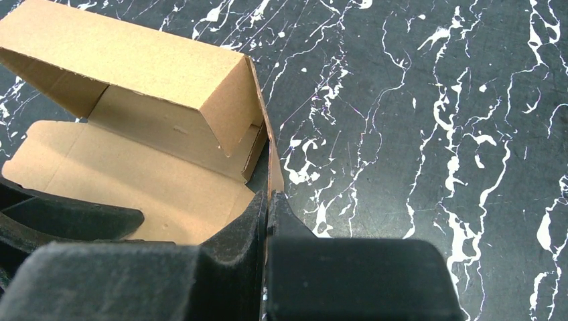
The spot at column 421, row 197 lies at roughly twenty-two centimetres from the camera.
Measured from the camera, the spot at column 462, row 118 is twenty-four centimetres away.
The image puts the spot at column 41, row 205 at a depth of eighteen centimetres.
The depth at the spot at column 388, row 85 is twenty-six centimetres.
From the viewpoint of this photo, the spot at column 257, row 54 is twenty-eight centimetres away.
